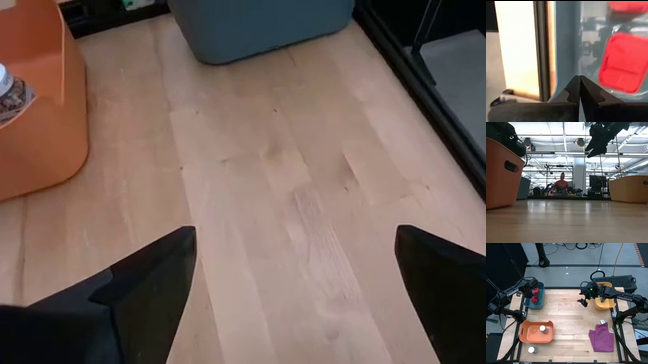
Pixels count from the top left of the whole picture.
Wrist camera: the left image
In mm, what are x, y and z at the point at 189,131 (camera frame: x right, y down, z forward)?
(-66, -63, 420)

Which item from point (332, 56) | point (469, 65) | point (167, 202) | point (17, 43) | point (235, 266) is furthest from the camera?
point (469, 65)

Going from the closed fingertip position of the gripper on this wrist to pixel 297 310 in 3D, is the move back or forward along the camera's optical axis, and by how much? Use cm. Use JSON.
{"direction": "forward", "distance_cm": 19.4}

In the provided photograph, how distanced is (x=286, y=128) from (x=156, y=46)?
9.99 inches

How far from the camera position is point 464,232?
0.310 metres

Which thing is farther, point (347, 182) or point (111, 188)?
point (111, 188)

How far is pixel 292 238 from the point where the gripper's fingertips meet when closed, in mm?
232

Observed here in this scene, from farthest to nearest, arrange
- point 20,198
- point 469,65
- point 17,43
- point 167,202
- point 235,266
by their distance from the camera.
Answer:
1. point 469,65
2. point 17,43
3. point 20,198
4. point 167,202
5. point 235,266

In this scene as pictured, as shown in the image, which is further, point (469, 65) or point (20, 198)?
point (469, 65)

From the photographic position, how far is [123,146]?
1.390 ft

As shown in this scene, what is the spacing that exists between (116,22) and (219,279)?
1.469 ft

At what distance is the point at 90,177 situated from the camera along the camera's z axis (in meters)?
0.408

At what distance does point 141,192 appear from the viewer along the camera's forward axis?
1.271 feet

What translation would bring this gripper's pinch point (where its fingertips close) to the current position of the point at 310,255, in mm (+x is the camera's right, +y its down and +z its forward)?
(50, 54, 216)

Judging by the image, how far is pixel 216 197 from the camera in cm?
37.0

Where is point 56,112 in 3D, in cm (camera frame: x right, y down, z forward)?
(-19.1, -7.1, 34.7)

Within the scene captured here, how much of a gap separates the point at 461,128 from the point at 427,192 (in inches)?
3.37

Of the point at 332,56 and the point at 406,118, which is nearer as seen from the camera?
the point at 406,118

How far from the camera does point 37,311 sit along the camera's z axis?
45mm

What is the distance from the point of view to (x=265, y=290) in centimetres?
31.5

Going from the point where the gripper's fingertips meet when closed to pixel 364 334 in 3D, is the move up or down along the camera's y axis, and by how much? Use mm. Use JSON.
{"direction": "down", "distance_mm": 117}

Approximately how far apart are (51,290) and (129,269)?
335mm

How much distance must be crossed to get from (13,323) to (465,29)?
2.021 meters

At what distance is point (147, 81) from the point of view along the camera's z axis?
472mm

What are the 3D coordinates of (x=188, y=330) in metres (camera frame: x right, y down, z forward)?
(-0.051, 0.139, 0.308)

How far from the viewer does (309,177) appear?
1.198ft

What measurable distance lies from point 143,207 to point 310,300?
208mm
